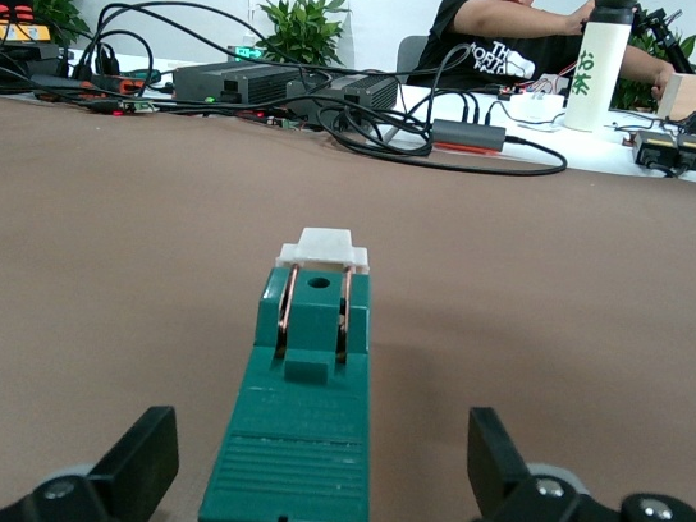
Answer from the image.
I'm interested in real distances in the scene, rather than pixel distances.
From the spot at pixel column 265, row 133 to the spot at pixel column 265, row 430 it is 51.8 cm.
The spot at pixel column 188, row 292 lies at a distance from the load switch at column 303, row 427 of about 15.0 cm.
Straight-line distance, the spot at pixel column 545, row 431 to the spot at pixel column 19, row 134: 59.1 cm.
